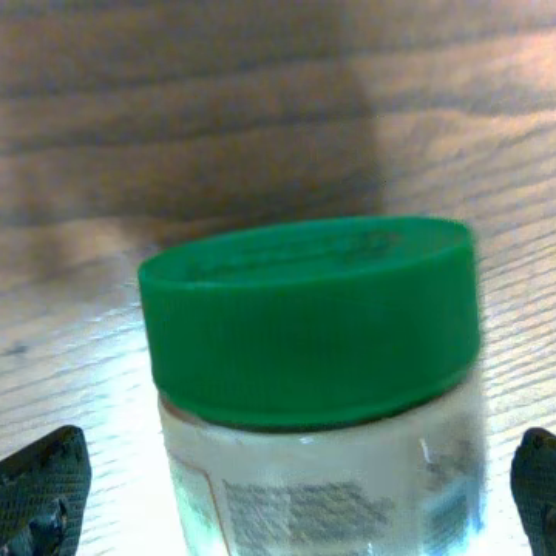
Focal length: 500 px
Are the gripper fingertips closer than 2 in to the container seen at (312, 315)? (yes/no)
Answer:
Yes
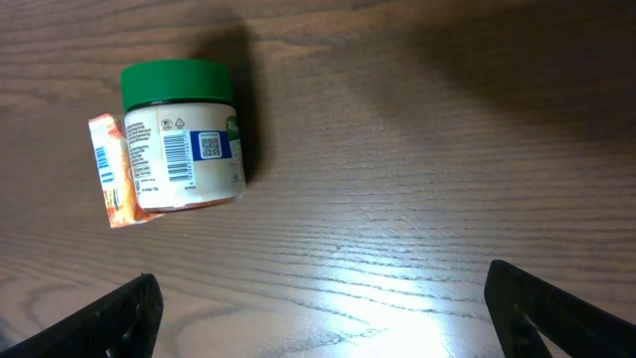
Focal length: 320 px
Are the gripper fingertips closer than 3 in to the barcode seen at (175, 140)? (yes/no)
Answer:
No
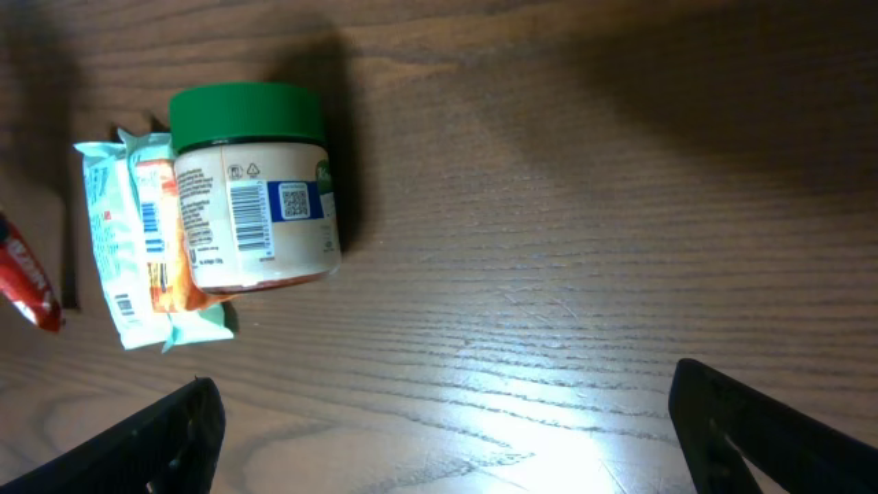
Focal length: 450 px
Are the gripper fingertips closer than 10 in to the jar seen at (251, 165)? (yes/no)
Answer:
Yes
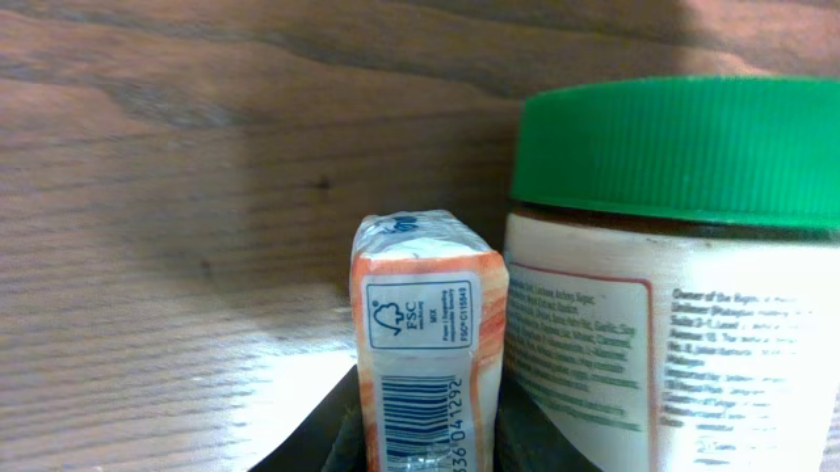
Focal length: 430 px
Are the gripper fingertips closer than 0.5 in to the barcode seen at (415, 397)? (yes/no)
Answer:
No
